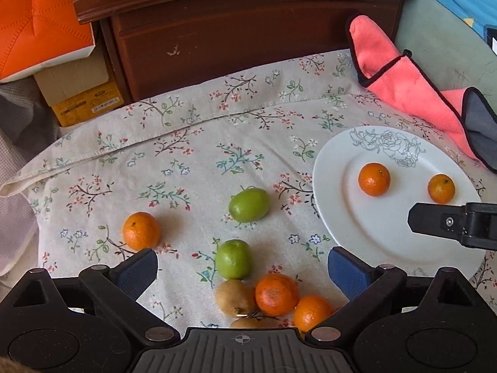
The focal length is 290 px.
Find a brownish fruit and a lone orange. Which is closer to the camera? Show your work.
Brownish fruit: pixel (234, 297), depth ≈ 19.0 cm
Lone orange: pixel (141, 230), depth ≈ 22.5 cm
Depths: 19.0 < 22.5
Closer: brownish fruit
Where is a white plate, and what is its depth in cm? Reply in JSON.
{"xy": [396, 243], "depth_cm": 22.9}
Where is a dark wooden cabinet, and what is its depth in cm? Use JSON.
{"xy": [243, 29], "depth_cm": 32.3}
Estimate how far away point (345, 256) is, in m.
0.118
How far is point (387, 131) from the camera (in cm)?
31.7
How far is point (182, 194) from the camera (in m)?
0.274
